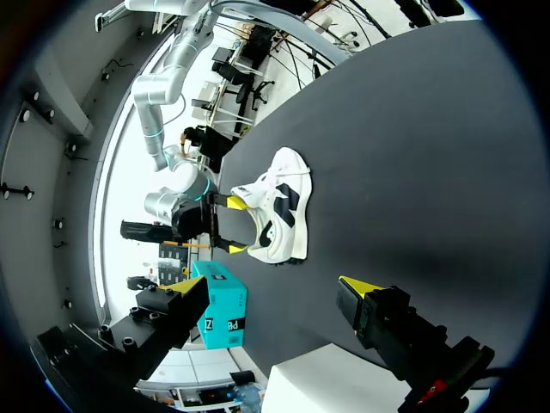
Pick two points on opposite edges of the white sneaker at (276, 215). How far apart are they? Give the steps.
Actual size ≈ 21.5 cm
Edges: (268, 169), (284, 261)
Size in the image = sqrt((284 - 268)^2 + (261 - 169)^2) = 93 px
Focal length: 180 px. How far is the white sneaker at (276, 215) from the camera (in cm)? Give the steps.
Depth = focal length * actual size / size in the image = 180 * 21.5 / 93 = 41.6 cm
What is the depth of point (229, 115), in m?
3.41
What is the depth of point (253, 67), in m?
3.67
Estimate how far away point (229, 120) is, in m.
3.42
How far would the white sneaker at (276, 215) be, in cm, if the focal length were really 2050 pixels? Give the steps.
Depth = focal length * actual size / size in the image = 2050 * 21.5 / 93 = 473.9 cm
